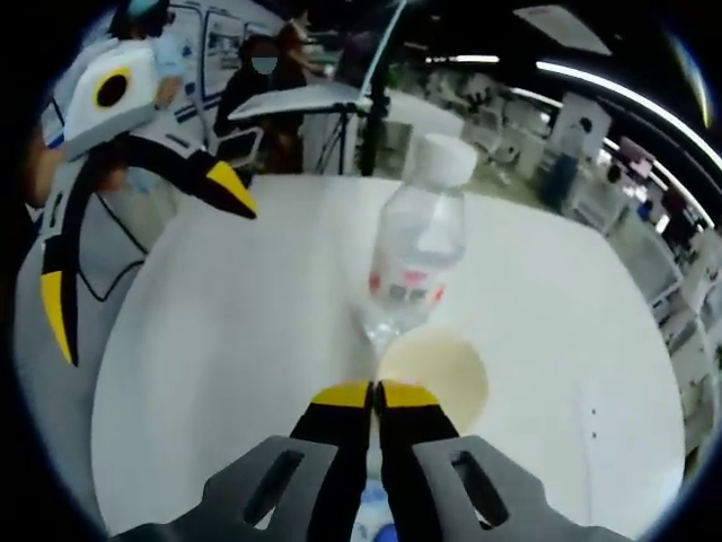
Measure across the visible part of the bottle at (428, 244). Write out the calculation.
Real span: about 5.5 cm
Endpoints: (376, 235), (464, 251)
Apparent span = sqrt((464 - 376)^2 + (251 - 235)^2) = 89 px
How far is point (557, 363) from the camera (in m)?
0.220
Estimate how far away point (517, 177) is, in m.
3.009
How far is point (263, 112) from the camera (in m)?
0.306
